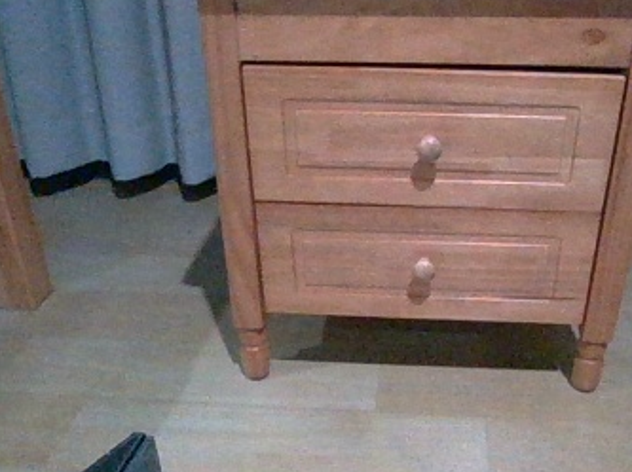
- the spot at [570, 186] depth (from camera): 0.753 m
- closest to lens, the spot at [579, 298] or the spot at [82, 340]: the spot at [579, 298]
- farther of the spot at [446, 239] and the spot at [228, 380]: the spot at [228, 380]
- the spot at [158, 243] range from camera: 1.291 m
